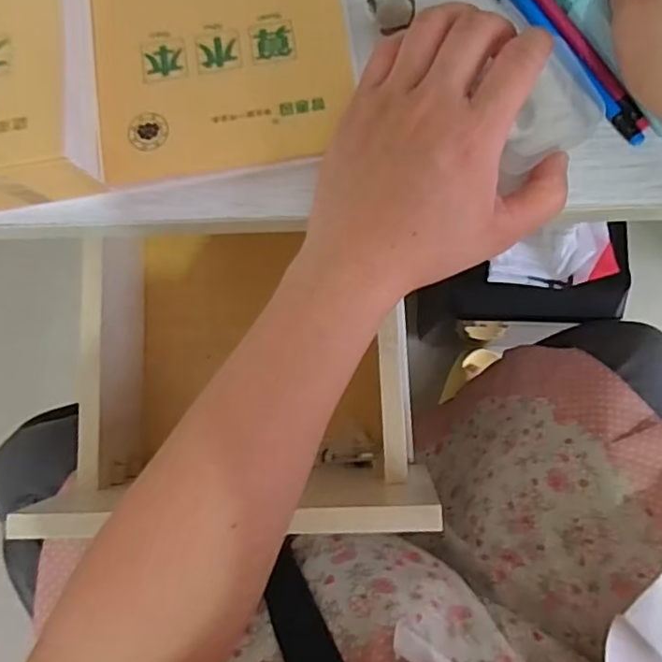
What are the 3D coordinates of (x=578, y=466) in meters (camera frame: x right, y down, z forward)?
(0.208, 0.113, 0.488)

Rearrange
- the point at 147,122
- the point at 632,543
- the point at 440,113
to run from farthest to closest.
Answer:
the point at 632,543, the point at 147,122, the point at 440,113

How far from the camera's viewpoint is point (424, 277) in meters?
0.256

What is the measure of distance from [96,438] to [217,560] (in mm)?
273

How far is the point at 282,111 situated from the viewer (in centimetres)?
27.8

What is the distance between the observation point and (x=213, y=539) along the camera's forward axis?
241 millimetres

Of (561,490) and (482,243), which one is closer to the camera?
(482,243)

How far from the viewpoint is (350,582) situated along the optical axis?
413 mm

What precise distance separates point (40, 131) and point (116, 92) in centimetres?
5.0

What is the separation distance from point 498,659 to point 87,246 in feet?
1.403

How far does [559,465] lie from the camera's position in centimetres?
49.3

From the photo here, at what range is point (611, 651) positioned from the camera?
0.393 metres

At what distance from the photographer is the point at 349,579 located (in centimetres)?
41.7

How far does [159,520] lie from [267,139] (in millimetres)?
180

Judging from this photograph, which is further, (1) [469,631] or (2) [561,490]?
(2) [561,490]

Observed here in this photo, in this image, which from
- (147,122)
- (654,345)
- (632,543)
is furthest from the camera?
(654,345)

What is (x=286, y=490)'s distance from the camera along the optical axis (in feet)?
0.850

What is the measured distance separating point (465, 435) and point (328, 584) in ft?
0.874

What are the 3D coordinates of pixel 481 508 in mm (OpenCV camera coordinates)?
(133, 155, 516)

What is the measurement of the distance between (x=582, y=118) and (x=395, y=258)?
0.415ft

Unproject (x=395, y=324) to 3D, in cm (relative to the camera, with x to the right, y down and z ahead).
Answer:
(5.0, -0.6, 45.0)

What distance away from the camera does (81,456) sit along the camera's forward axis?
18.51 inches
